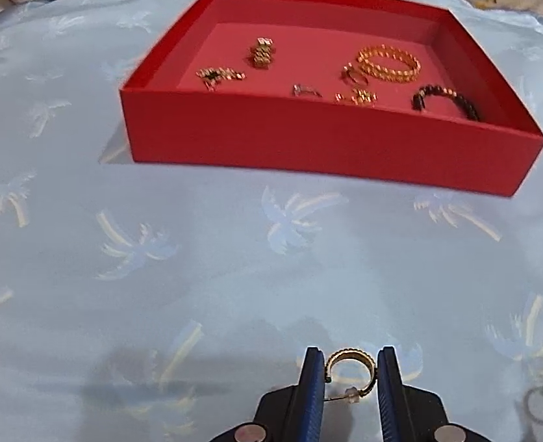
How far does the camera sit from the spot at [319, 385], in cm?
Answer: Approximately 10 cm.
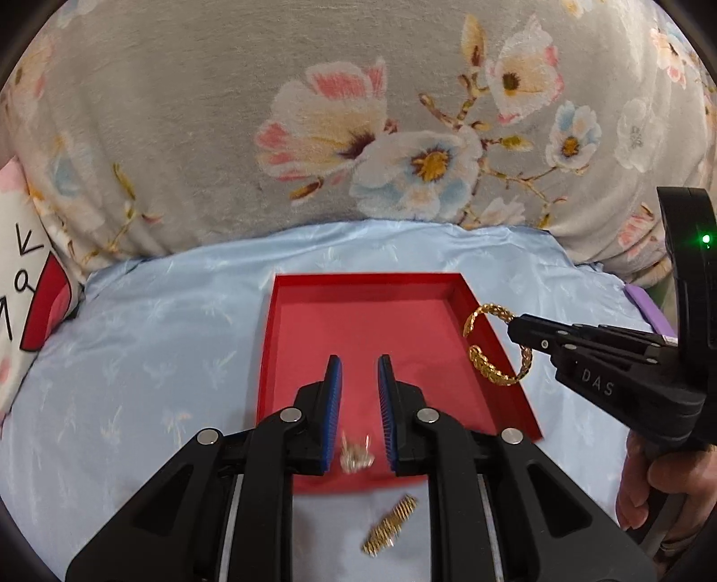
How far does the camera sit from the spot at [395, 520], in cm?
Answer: Approximately 17 cm.
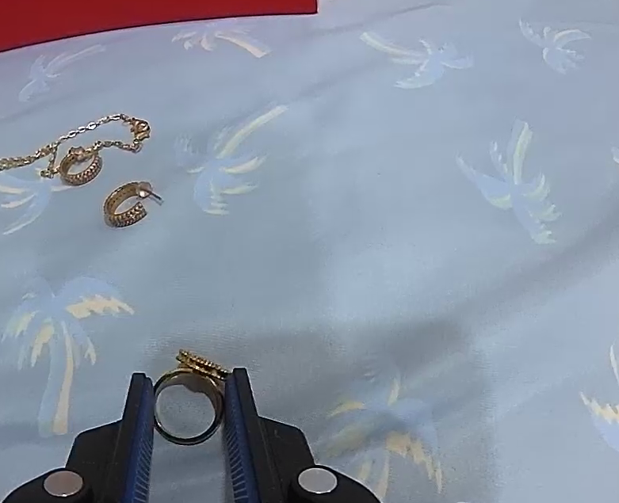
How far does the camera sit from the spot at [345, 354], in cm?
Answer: Approximately 13 cm.
